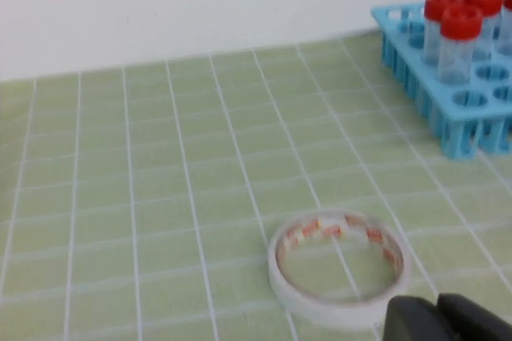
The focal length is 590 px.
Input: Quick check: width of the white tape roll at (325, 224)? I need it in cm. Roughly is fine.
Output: In reality, the white tape roll at (325, 224) is 10 cm wide.
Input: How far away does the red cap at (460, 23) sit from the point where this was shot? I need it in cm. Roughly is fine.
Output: The red cap at (460, 23) sits 48 cm from the camera.
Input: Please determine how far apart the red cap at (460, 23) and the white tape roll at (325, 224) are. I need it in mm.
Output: The Euclidean distance from the red cap at (460, 23) to the white tape roll at (325, 224) measures 198 mm.
